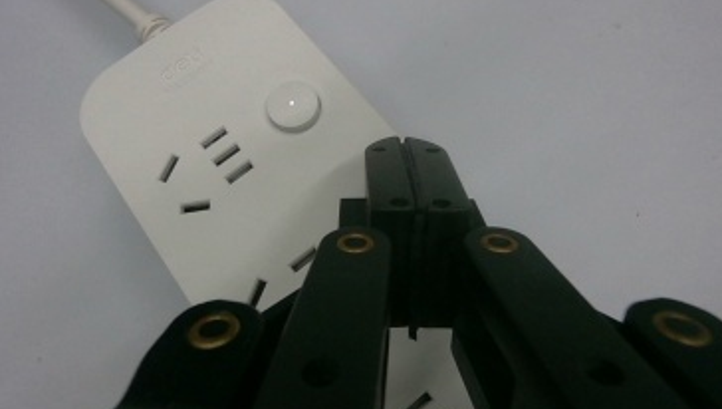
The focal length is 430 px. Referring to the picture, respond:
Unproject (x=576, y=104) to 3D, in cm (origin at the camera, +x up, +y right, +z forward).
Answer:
(3.5, 7.5, 14.7)

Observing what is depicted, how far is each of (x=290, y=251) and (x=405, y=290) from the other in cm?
3.5

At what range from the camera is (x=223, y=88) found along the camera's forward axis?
123 mm

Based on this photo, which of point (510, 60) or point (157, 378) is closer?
point (157, 378)

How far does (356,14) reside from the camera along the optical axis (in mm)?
166

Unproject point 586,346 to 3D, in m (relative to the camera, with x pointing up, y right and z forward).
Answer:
(-0.018, 0.028, 0.053)

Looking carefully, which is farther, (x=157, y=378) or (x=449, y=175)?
(x=449, y=175)

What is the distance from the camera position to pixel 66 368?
134 millimetres

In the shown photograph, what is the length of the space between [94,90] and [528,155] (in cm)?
13.5

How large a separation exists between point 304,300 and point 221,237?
0.179ft

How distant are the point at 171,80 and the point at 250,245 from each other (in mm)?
55

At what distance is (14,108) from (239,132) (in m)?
0.11

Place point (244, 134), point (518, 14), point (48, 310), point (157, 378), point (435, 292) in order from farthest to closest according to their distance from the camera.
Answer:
point (518, 14)
point (48, 310)
point (244, 134)
point (435, 292)
point (157, 378)

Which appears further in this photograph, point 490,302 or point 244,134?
point 244,134

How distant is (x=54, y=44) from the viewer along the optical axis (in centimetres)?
17.1

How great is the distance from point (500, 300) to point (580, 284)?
84 millimetres

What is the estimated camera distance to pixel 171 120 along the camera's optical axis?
0.12m

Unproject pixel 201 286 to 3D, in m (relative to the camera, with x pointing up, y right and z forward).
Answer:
(-0.020, -0.039, 0.107)

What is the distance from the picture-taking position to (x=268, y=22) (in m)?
0.13

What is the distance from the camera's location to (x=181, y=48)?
12.7cm

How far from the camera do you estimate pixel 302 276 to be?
106 millimetres

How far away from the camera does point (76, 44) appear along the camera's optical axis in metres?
0.17

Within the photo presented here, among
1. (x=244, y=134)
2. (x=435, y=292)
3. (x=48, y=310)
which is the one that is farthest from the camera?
(x=48, y=310)
